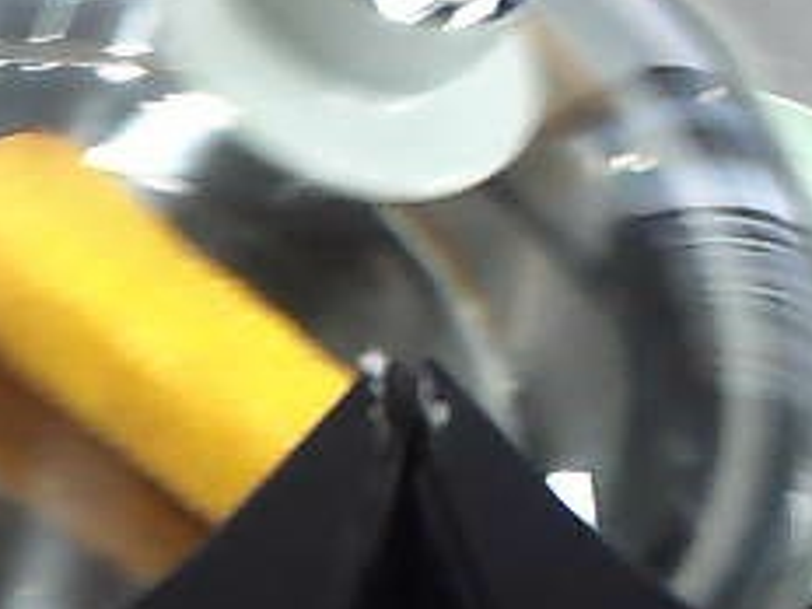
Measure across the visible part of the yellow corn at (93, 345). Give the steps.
Physical span ≈ 3.8 cm
Edges: (46, 404), (181, 238)
Apparent span = √((181 - 46)² + (404 - 238)²) = 214 px
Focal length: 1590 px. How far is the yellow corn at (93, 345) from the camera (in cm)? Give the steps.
Depth = focal length · physical span / apparent span = 1590 · 3.8 / 214 = 28.2 cm
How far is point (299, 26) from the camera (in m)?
0.25
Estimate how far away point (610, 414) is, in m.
0.34
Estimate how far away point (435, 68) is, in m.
0.25
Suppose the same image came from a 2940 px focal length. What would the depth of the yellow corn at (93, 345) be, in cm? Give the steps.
Depth = focal length · physical span / apparent span = 2940 · 3.8 / 214 = 52.2 cm
